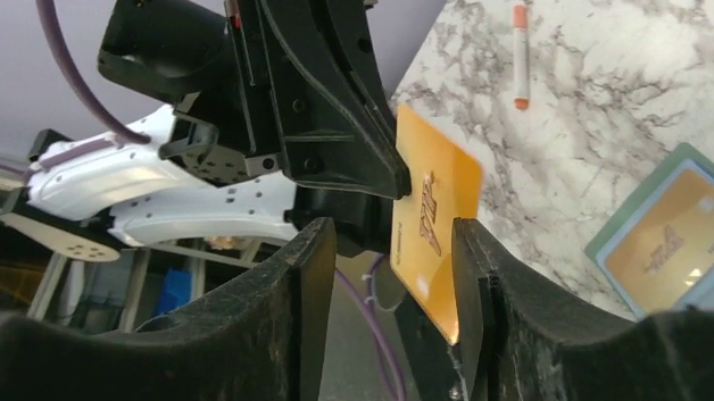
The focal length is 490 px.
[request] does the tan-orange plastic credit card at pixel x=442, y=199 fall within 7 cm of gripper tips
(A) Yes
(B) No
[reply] A
